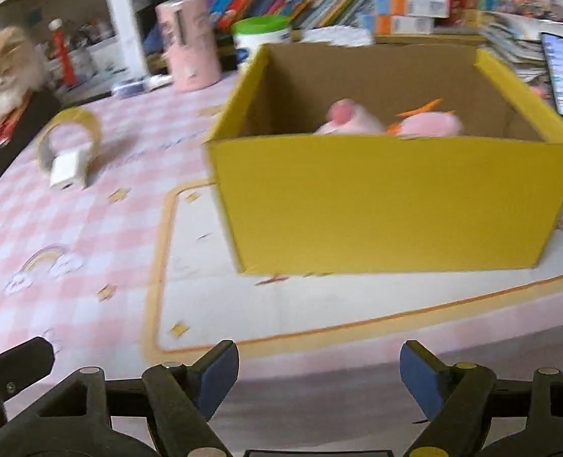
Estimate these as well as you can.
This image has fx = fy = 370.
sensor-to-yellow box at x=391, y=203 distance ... 23 centimetres
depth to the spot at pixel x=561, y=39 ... 43 centimetres
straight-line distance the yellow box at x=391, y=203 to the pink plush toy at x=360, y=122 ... 9 centimetres
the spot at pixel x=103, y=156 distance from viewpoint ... 49 centimetres
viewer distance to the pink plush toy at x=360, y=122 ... 29 centimetres
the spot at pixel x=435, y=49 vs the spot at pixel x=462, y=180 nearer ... the spot at pixel x=462, y=180
